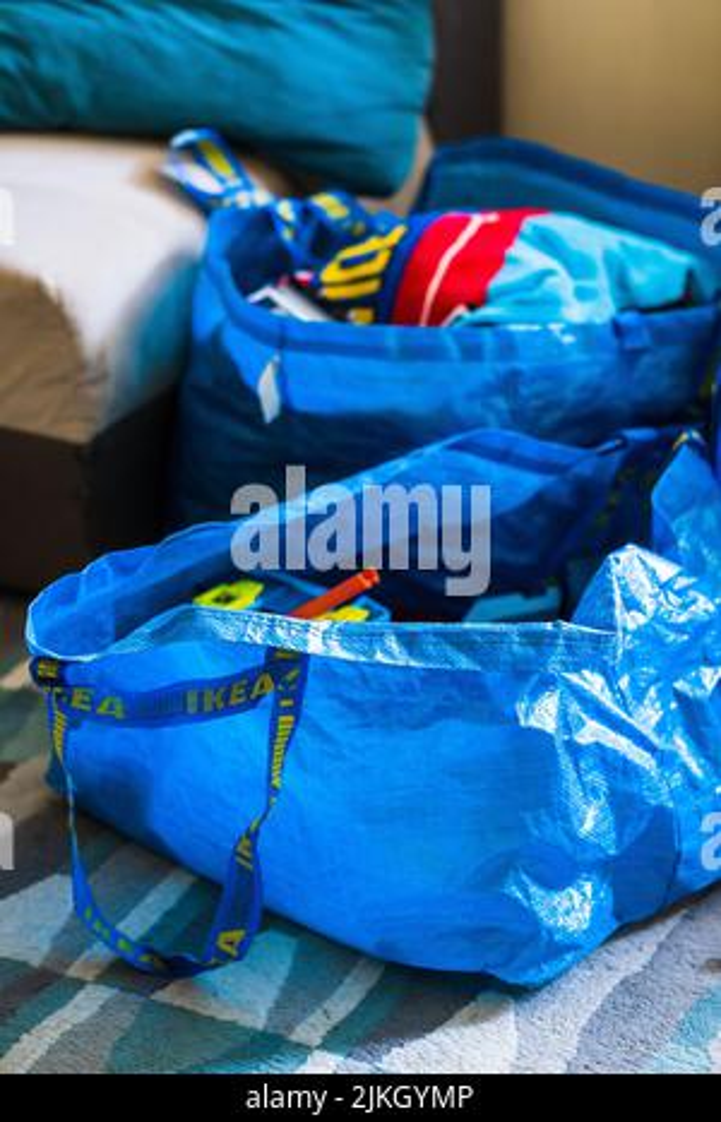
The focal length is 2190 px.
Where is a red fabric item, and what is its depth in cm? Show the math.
Position in the image: (455, 265)
Endpoints: (395, 323), (544, 210)
Span in pixels = √((544 − 395)² + (323 − 210)²) = 187 px
Actual span ≈ 18.6 cm
Depth = focal length × actual span / span in pixels = 2190 × 18.6 / 187 = 217.8 cm
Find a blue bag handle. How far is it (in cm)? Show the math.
Position in the image: (246, 846)
Endpoints: (181, 976), (183, 685)
Span in pixels = √((183 − 181)² + (976 − 685)²) = 291 px
Actual span ≈ 23.6 cm
Depth = focal length × actual span / span in pixels = 2190 × 23.6 / 291 = 177.6 cm
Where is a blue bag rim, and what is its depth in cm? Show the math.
Position in the image: (359, 642)
Endpoints: (27, 633), (618, 647)
Span in pixels = √((618 − 27)² + (647 − 633)²) = 591 px
Actual span ≈ 47.3 cm
Depth = focal length × actual span / span in pixels = 2190 × 47.3 / 591 = 175.3 cm
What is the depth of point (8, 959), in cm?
185.3
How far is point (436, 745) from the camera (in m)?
1.756
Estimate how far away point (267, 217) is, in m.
2.307
